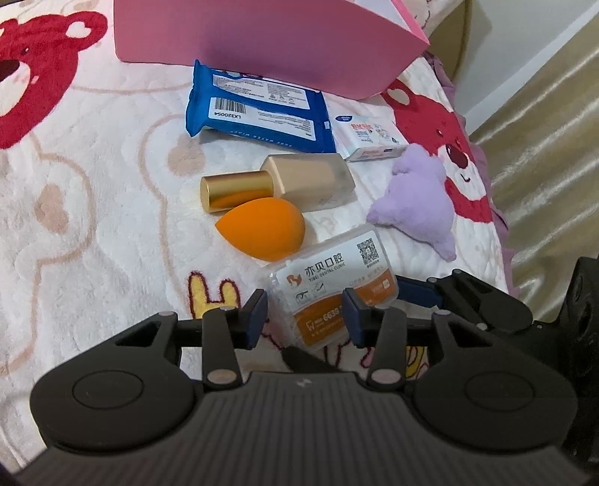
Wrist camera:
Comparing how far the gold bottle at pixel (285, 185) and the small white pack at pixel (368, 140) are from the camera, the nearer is the gold bottle.
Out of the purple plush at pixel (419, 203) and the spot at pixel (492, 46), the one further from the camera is the spot at pixel (492, 46).
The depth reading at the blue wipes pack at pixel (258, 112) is 20.4 centimeters.
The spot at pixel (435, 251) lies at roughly 25.0 centimeters from the camera.
